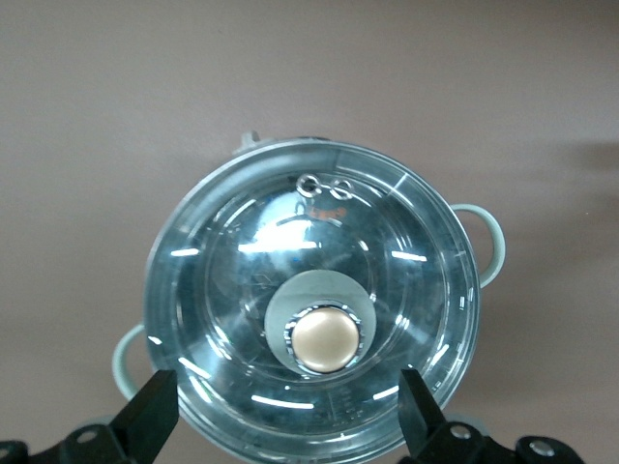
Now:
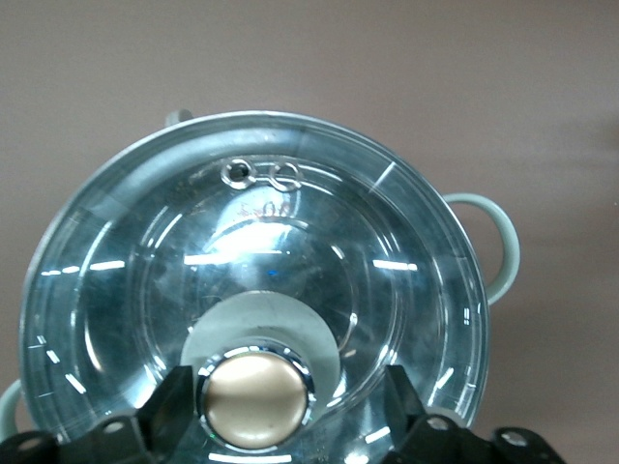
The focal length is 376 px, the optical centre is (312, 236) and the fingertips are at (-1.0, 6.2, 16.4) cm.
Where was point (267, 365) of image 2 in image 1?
[333, 317]
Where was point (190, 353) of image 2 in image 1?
[273, 311]
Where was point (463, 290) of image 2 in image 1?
[462, 276]
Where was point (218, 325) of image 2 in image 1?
[293, 292]
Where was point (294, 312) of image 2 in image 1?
[346, 284]
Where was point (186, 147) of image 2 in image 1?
[264, 163]
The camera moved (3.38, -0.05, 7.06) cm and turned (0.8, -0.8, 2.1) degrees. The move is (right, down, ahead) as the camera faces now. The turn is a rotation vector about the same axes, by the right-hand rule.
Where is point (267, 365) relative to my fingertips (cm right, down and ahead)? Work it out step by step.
Match in image 1: (333, 317)
Lens distortion: small
Corrected for the turn = (333, 317) rotated by (-0.8, 0.8, -2.1) degrees = (341, 322)
Parallax in x = 341 − 267 = 74 px
Pixels from centre = 341 − 312 = 29 px
Depth = (focal length × move right − pixels from centre × move ahead) ÷ parallax = (376 × 3.38 − 29 × 7.06) ÷ 74 = (1270.88 − 204.74) ÷ 74 = 1066.14 ÷ 74 = 14.4 cm
Right of the camera = (x − centre x) × depth ÷ focal length = (267 − 312) × 14.4 ÷ 376 = -1.7 cm
Down from the camera = (y − centre y) × depth ÷ focal length = (365 − 236) × 14.4 ÷ 376 = 4.9 cm
From the fingertips = (right, down, depth) − fingertips = (-1.7, 4.9, 14.4) − (-1.0, 6.2, 16.4) = (-0.7, -1.3, -2.0) cm
Between the fingers? maybe
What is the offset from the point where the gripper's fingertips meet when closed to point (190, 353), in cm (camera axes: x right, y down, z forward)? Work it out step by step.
Match in image 1: (273, 311)
Lens distortion: small
Corrected for the turn = (273, 311) rotated by (-0.8, 0.8, -2.1) degrees = (281, 318)
Parallax in x = 281 − 190 = 91 px
Pixels from centre = 281 − 312 = -31 px
Depth = (focal length × move right − pixels from centre × move ahead) ÷ parallax = (376 × 3.38 − (-31) × 7.06) ÷ 91 = (1270.88 − (-218.86)) ÷ 91 = 1489.74 ÷ 91 = 16.4 cm
Right of the camera = (x − centre x) × depth ÷ focal length = (190 − 312) × 16.4 ÷ 376 = -5.3 cm
Down from the camera = (y − centre y) × depth ÷ focal length = (353 − 236) × 16.4 ÷ 376 = 5.1 cm
From the fingertips = (right, down, depth) − fingertips = (-5.3, 5.1, 16.4) − (-1.0, 6.2, 16.4) = (-4.3, -1.1, 0.0) cm
Between the fingers? maybe
